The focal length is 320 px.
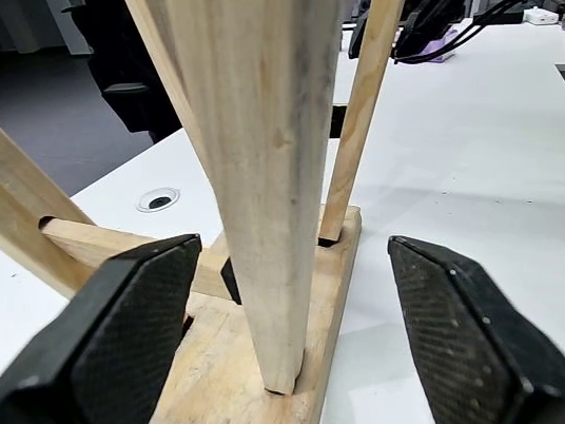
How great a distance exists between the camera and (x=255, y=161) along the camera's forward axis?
7.5 cm

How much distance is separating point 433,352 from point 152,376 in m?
0.064

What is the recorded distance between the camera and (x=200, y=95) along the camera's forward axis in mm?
69

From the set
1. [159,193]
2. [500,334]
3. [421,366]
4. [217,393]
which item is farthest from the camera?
[159,193]

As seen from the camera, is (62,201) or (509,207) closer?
(62,201)

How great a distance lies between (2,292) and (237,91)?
0.418 meters

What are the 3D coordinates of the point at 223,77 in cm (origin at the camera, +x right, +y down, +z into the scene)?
(-1.1, -2.6, 6.4)

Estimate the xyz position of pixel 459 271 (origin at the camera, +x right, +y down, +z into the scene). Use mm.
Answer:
(38, 13, 65)

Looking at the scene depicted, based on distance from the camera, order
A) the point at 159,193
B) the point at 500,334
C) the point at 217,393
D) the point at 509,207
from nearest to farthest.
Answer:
1. the point at 500,334
2. the point at 217,393
3. the point at 509,207
4. the point at 159,193

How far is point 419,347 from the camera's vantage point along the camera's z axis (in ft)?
0.259

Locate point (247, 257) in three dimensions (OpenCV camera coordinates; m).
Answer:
(-0.011, 0.015, 0.101)

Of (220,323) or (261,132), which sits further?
(220,323)

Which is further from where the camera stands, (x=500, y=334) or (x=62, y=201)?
(x=62, y=201)

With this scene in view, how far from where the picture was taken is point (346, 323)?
0.852 ft

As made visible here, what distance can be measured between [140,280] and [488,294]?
0.071 m

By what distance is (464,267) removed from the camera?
0.067 meters

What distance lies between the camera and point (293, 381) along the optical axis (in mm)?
182

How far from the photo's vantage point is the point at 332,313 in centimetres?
23.7

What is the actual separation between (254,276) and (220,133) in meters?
0.053

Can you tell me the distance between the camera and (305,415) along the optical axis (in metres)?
0.183

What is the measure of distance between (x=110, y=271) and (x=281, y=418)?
16.2 cm

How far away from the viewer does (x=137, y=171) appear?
54.1 cm
